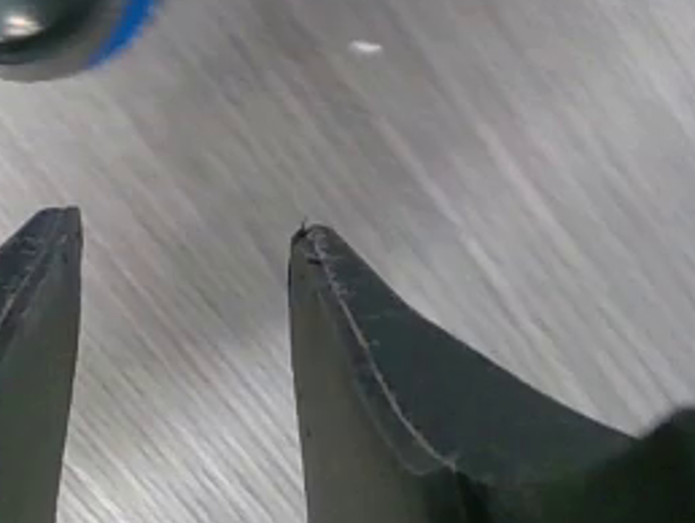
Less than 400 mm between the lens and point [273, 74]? Yes.
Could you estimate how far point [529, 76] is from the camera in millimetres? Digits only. 193
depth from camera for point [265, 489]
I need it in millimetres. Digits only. 210
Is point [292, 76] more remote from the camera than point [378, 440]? Yes.
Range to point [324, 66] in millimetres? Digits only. 186
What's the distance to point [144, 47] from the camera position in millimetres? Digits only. 179
